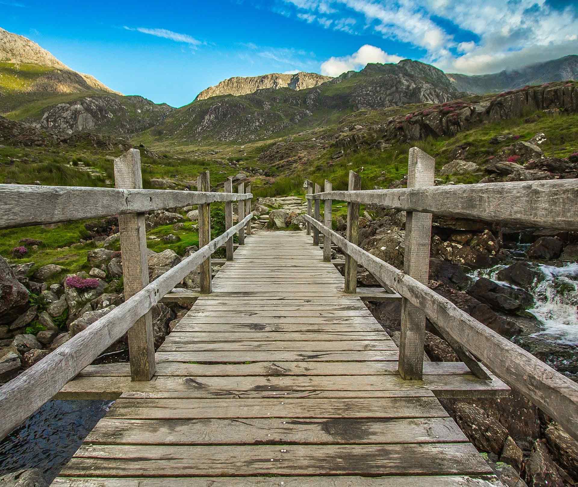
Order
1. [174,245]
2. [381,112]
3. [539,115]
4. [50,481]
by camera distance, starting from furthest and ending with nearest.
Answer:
1. [381,112]
2. [539,115]
3. [174,245]
4. [50,481]

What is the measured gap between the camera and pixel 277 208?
1528 centimetres

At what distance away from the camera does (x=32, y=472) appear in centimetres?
247

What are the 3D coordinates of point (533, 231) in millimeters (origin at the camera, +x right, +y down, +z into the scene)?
(7555, -381, 9812)

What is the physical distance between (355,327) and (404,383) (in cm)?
112

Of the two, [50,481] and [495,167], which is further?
[495,167]

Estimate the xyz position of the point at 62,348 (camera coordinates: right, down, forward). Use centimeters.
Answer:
(-103, 48, 145)

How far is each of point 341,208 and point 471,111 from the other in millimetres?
19215

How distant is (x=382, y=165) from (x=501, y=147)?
6.40 metres

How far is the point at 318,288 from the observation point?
200 inches

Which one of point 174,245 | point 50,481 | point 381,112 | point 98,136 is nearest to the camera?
point 50,481

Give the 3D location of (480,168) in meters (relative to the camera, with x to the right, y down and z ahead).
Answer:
(8.20, -3.20, 13.59)

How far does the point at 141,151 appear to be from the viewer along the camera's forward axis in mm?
30797

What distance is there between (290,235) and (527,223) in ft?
31.1

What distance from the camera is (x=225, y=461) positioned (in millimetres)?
1804

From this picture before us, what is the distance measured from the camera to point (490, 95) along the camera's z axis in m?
34.5

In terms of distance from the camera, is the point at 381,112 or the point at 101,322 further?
the point at 381,112

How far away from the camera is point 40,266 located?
24.4 feet

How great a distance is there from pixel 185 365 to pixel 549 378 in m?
2.59

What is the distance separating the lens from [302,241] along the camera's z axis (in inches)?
374

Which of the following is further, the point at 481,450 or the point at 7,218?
the point at 481,450

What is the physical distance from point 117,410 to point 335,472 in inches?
60.6

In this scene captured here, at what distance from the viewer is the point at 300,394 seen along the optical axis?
241cm
